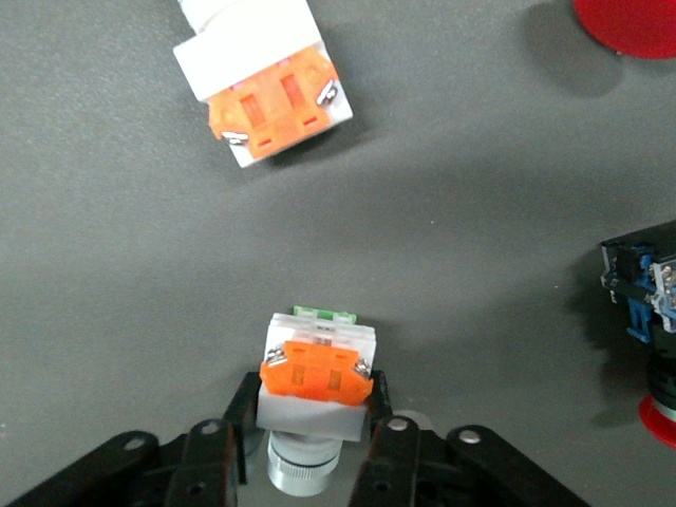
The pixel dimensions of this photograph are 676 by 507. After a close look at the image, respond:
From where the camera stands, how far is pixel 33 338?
6.37 inches

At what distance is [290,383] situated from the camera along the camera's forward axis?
0.135 meters

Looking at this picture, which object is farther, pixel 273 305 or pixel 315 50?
pixel 273 305

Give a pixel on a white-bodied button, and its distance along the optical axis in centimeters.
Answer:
(318,372), 13.5 centimeters

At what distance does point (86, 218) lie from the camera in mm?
148

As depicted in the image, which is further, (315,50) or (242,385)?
(242,385)

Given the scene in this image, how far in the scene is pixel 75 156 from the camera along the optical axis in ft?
0.464

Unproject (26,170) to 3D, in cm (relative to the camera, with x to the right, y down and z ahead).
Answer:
(-11.1, -3.1, 14.3)

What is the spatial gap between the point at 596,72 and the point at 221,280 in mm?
147

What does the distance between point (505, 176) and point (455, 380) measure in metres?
0.082

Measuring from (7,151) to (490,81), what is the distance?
16.6 centimetres

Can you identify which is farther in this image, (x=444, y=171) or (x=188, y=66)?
(x=444, y=171)

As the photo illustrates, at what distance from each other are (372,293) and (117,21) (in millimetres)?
124

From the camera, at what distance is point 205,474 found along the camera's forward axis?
3.54 inches

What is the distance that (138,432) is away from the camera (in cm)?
11.3

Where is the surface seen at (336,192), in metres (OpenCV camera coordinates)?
(-0.002, -0.023, 0.144)

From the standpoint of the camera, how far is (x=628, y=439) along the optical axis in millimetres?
173

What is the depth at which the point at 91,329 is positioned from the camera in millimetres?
160
